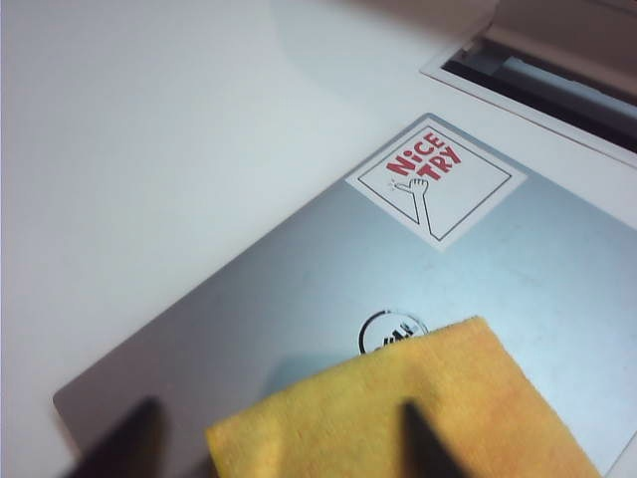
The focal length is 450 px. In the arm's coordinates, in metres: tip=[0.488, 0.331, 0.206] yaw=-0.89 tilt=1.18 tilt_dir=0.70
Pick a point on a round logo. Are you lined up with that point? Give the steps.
Round logo: pixel (393, 332)
Spot straight below the gripper: below the picture
Error right in the picture: about 0.040 m
Error up in the picture: about 0.084 m
Picture right, in the arm's axes = (cos(yaw), sin(yaw)) = (cos(-0.89), sin(-0.89)) = (0.629, -0.777)
Picture up, in the arm's axes = (-sin(yaw), cos(yaw)) = (0.777, 0.629)
Move = error right * picture right + error up * picture up = 0.040 * (0.629, -0.777) + 0.084 * (0.777, 0.629) = (0.090, 0.022) m
Target = tip + move = (0.488, 0.331) + (0.090, 0.022) = (0.578, 0.353) m
Distance to move = sqrt(0.090^2 + 0.022^2) = 0.093 m
Lined up (within 0.02 m)? 0.093 >= 0.02, so no
